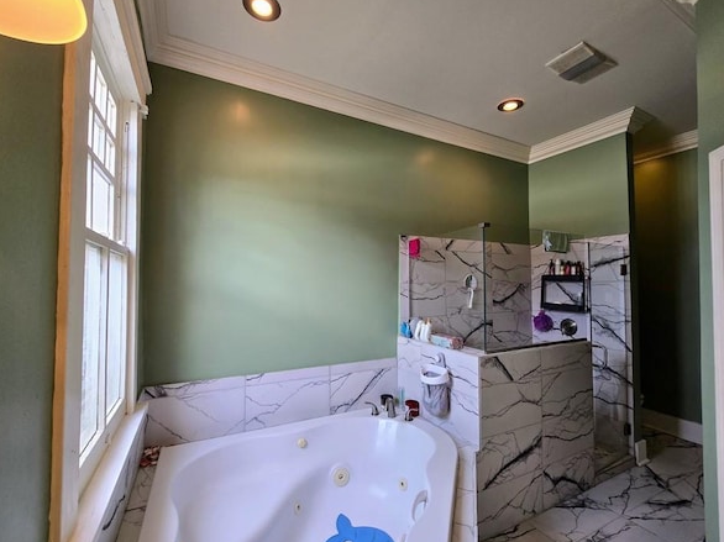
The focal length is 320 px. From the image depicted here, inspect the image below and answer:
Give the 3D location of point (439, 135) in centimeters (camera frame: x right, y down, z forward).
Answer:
(66, -116, 270)

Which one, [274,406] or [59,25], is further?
[274,406]

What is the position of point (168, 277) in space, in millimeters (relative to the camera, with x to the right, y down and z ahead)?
(-1095, 35, 1831)

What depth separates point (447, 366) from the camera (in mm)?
2012

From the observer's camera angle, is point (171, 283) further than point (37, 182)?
Yes

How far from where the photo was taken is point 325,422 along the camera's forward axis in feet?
6.72

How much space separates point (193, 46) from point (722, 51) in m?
2.52

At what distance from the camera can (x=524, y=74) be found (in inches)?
79.4

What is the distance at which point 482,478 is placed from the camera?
1790mm

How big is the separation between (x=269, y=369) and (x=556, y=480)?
2.00 m

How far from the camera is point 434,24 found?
5.38ft

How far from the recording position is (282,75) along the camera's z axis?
2057mm

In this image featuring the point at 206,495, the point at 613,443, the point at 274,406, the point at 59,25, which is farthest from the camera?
the point at 613,443

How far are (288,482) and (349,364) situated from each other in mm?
771

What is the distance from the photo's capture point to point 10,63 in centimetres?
59

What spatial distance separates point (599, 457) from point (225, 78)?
12.5ft

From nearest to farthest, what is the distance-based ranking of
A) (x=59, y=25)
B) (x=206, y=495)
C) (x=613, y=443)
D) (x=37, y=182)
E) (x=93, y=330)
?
(x=59, y=25)
(x=37, y=182)
(x=93, y=330)
(x=206, y=495)
(x=613, y=443)

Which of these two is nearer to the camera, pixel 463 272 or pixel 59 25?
pixel 59 25

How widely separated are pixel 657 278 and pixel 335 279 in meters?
3.18

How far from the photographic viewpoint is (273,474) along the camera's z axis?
1.85m

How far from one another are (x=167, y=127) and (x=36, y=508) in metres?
1.80

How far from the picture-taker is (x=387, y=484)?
1.91 m

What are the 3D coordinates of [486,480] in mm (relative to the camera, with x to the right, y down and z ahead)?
(709, 1195, 1802)
